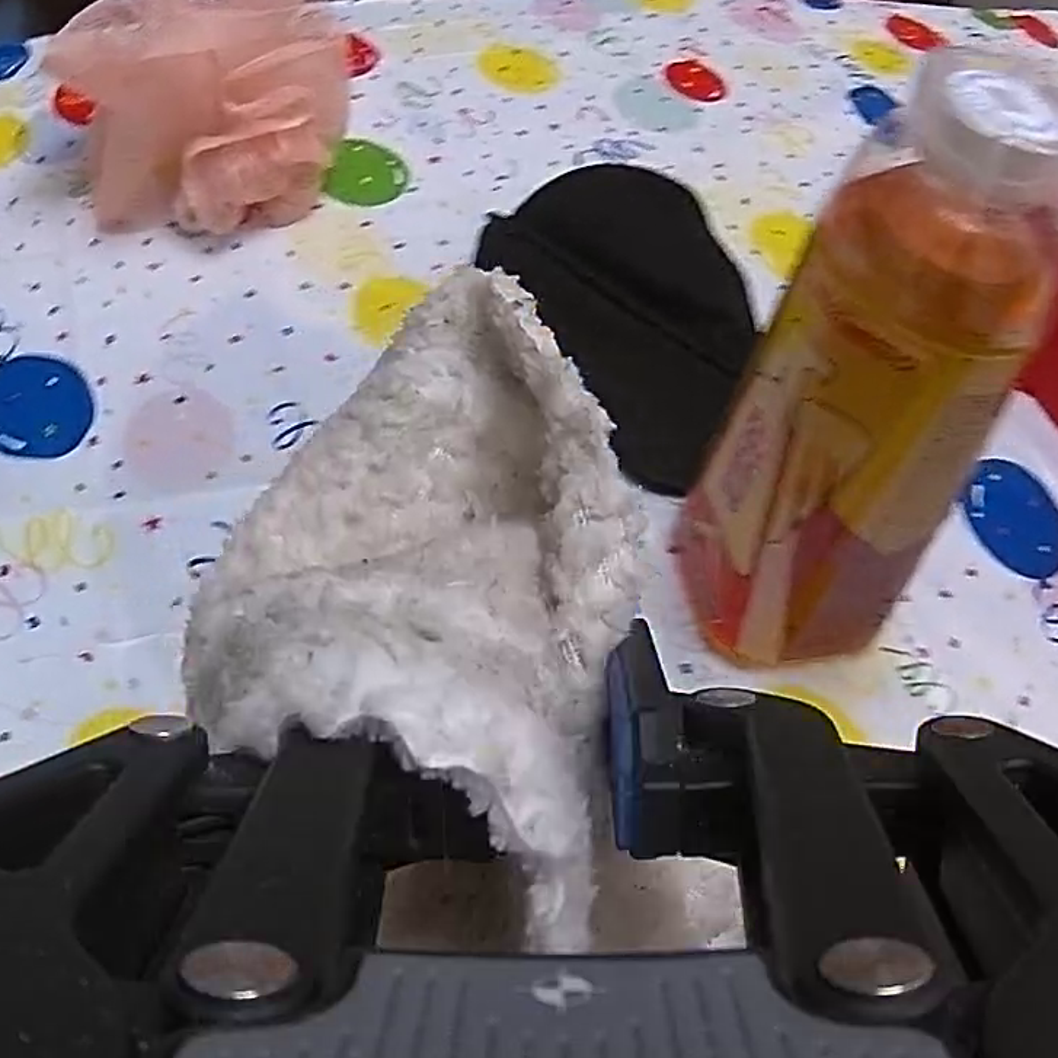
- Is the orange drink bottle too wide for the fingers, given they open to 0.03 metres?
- yes
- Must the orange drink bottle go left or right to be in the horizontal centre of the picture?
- left
